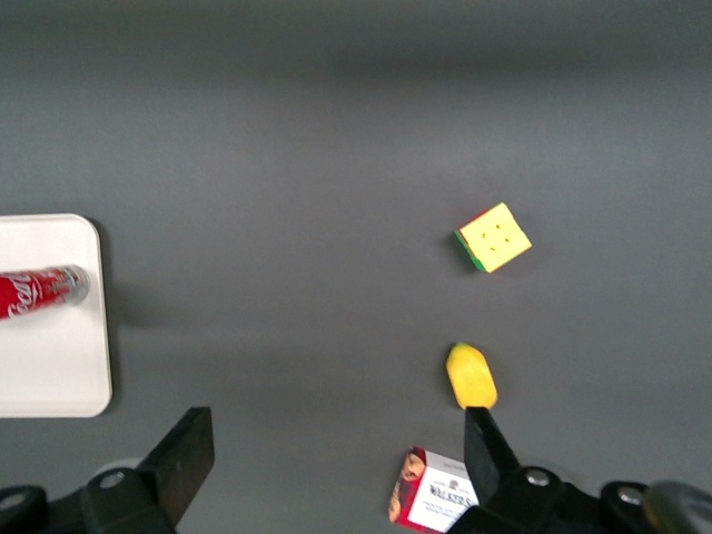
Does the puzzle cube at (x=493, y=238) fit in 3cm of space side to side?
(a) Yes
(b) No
b
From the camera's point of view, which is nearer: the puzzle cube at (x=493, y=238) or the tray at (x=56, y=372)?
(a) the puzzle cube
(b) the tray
a
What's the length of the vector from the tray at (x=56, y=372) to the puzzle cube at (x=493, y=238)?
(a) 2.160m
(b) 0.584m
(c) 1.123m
b
